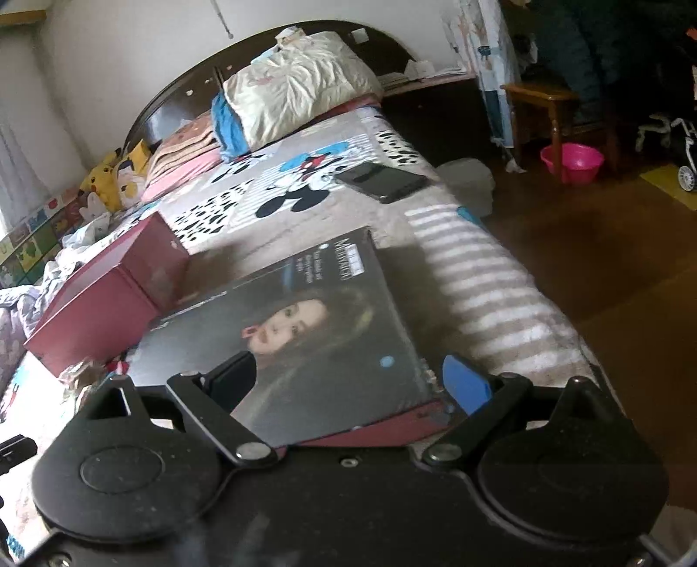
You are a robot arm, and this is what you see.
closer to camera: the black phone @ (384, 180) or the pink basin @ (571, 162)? black phone
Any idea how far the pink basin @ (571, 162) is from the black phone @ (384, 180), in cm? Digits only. 119.1
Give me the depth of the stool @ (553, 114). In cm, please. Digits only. 89.0
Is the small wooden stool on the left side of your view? No, the wooden stool is on the right side, near the curtain.
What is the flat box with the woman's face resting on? On the bed.
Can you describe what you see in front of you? I'm looking across a bed with a cartoon-patterned cover, where a flat box printed with a woman's face lies close to my gripper. Farther back there are pillows, folded bedding and yellow plush toys near a dark curved headboard. To the right is a brown floor with a small wooden stool and a basin.
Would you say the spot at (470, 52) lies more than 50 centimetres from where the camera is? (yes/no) yes
